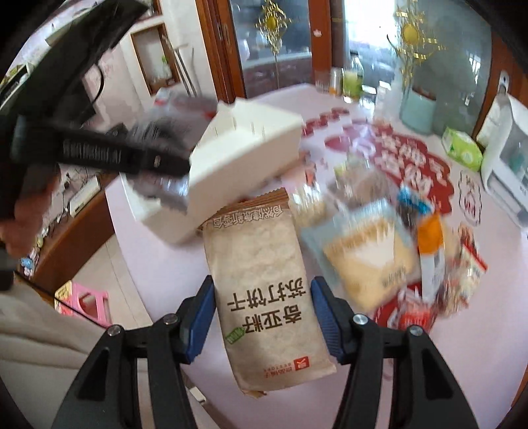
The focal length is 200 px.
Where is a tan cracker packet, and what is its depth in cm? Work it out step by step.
Position in the image: (264, 296)
Edge pixels: (217, 309), (309, 282)
Span in the image = sqrt((309 - 217)**2 + (309 - 282)**2) = 96 px
Real span ~ 5.4 cm
Depth = focal length * real span / span in the image = 200 * 5.4 / 96 = 11.2 cm
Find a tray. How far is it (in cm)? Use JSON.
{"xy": [238, 155], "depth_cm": 26.2}
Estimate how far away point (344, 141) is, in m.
0.406
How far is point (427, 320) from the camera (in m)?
0.154
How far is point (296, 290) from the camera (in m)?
0.108
